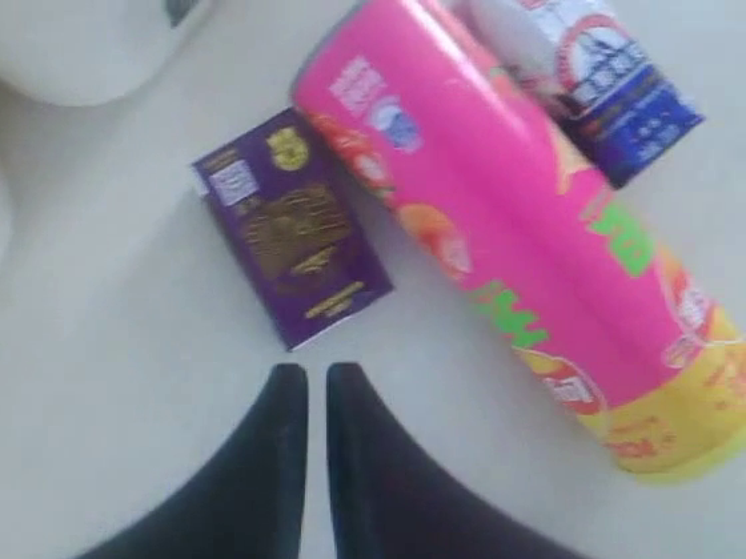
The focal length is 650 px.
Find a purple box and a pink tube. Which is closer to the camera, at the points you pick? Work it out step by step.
Purple box: at (291, 226), depth ≈ 26.1 cm
Pink tube: at (520, 226), depth ≈ 23.3 cm
Comparison: 23.3 < 26.1
Closer to the camera: pink tube
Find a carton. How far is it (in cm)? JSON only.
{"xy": [600, 80], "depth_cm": 25.1}
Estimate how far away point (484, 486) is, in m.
0.291
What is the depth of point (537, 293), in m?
0.239
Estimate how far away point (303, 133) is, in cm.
26.1
